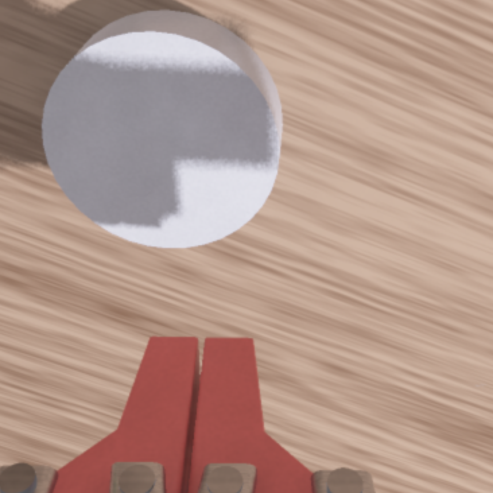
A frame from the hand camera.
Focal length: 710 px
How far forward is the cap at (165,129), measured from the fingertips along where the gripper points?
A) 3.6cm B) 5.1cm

B

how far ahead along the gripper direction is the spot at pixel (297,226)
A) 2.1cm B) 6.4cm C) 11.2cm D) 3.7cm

B

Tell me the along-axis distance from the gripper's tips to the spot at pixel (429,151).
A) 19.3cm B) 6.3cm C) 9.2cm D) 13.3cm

B

